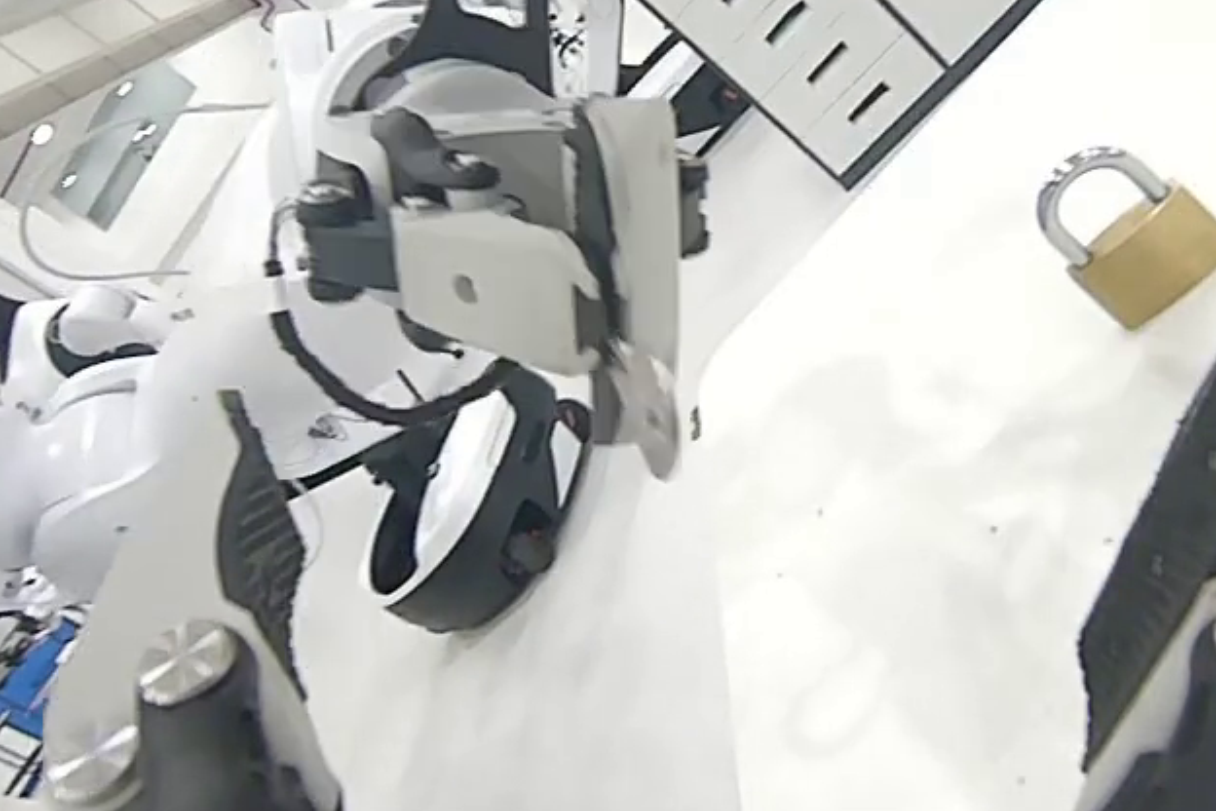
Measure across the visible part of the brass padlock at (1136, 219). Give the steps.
True size ~ 4.3 cm
Endpoints: (1073, 282), (1174, 182)
Size in pixels = sqrt((1174 - 1073)**2 + (282 - 182)**2) = 142 px
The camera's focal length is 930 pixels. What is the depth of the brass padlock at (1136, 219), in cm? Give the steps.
Distance = focal length * true size / size in pixels = 930 * 4.3 / 142 = 28.2 cm
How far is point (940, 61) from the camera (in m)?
2.259
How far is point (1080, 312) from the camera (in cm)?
33.5
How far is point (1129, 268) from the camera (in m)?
0.298
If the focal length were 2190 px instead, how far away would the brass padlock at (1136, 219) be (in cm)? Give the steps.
Distance = focal length * true size / size in pixels = 2190 * 4.3 / 142 = 66.3 cm
